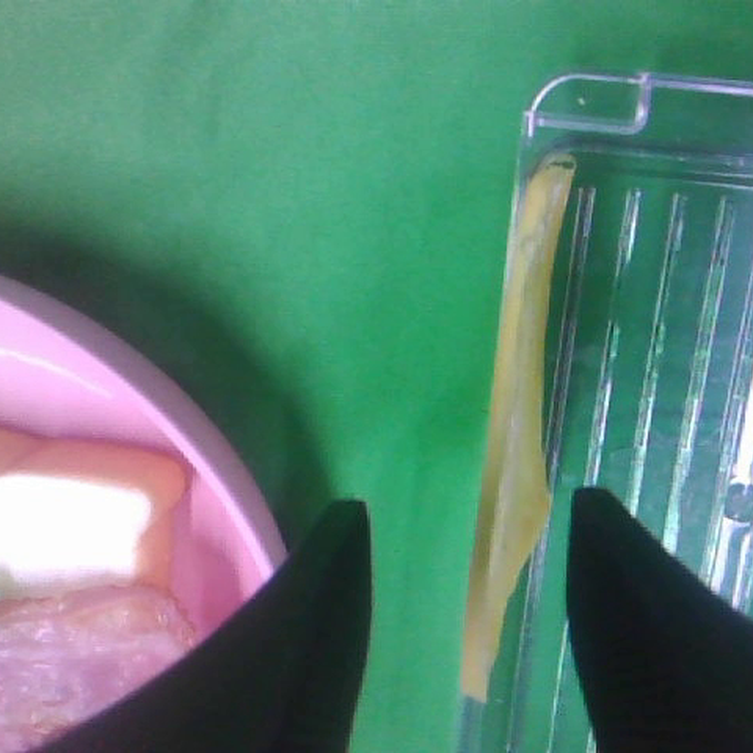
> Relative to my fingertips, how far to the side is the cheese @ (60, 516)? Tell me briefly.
The left/right displacement of the cheese @ (60, 516) relative to the tool tip is 9.4 centimetres left.
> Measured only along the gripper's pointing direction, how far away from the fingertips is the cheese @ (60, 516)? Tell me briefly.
Looking down the gripper's axis, the fingertips are behind the cheese @ (60, 516) by 6.4 centimetres.
